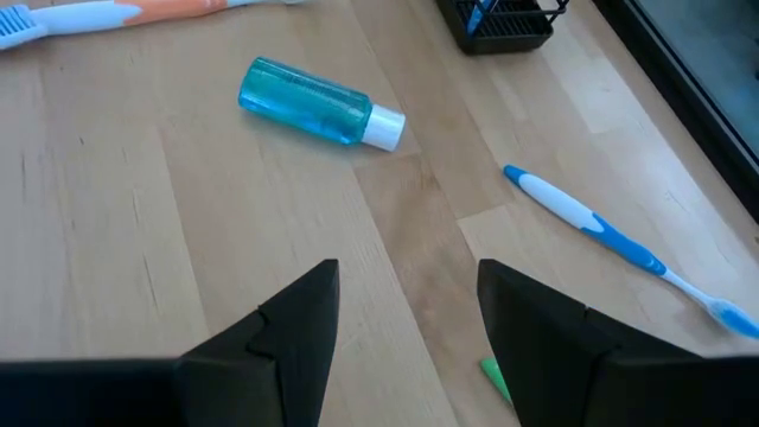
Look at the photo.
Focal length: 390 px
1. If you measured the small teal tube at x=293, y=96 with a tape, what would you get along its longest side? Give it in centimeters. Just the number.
8.9
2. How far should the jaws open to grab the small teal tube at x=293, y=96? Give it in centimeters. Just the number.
3.1
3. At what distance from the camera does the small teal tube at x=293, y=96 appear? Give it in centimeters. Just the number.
21.0
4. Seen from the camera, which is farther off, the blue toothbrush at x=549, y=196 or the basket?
basket
